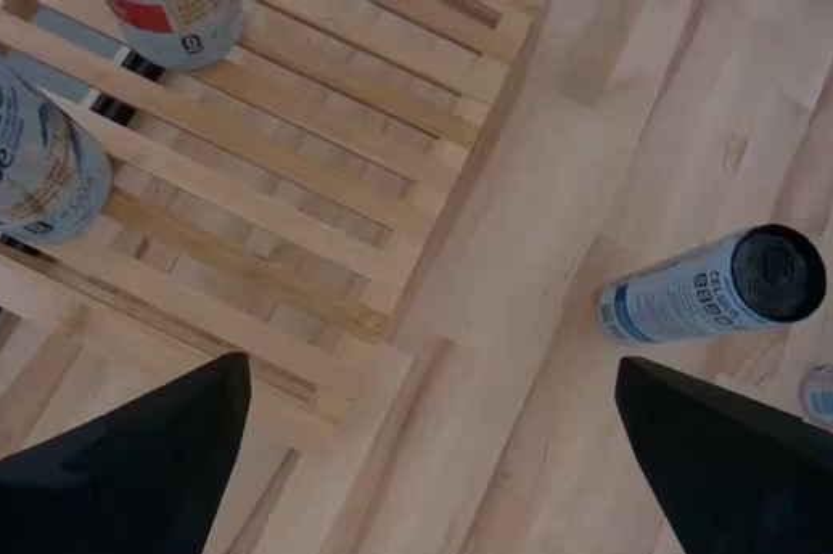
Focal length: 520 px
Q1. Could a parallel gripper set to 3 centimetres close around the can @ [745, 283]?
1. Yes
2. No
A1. 2. No

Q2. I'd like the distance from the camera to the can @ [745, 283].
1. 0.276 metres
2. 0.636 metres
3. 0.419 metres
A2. 1. 0.276 metres

